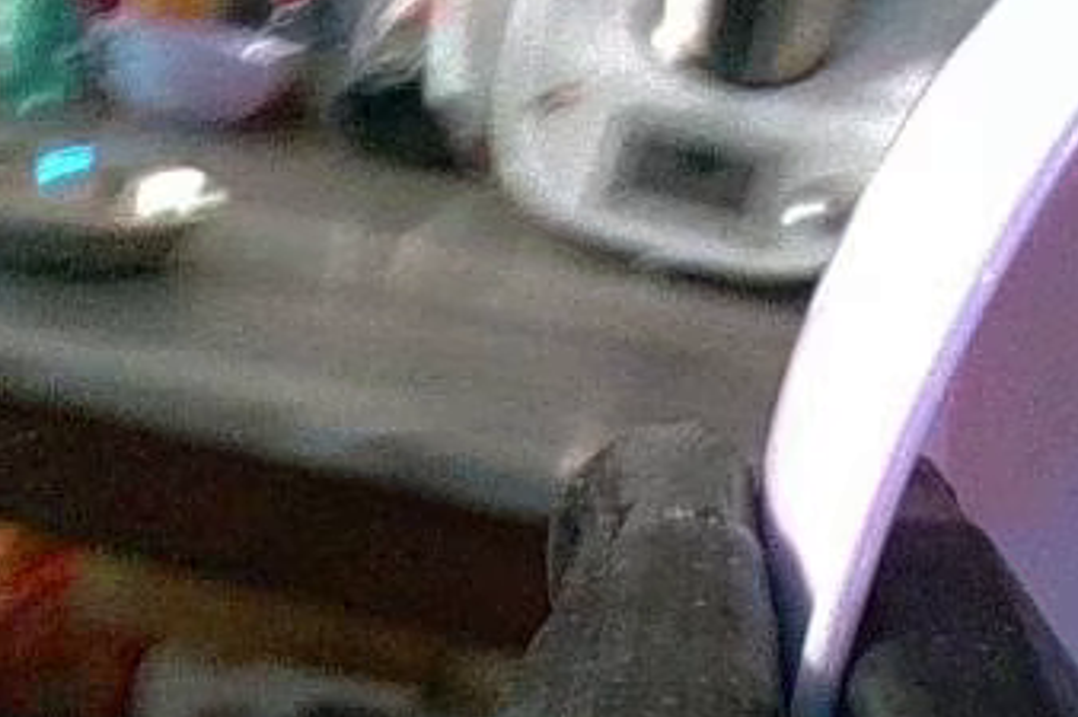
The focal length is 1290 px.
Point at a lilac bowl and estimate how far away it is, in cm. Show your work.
Location: (167, 68)
Edges: (97, 63), (291, 83)
Apparent size = √((291 − 97)² + (83 − 63)²) = 195 px
Actual size ≈ 13.7 cm
Distance from the camera = focal length × actual size / apparent size = 1290 × 13.7 / 195 = 90.6 cm
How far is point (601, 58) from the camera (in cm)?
88.4
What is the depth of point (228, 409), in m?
0.476
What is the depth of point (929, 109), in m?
0.088
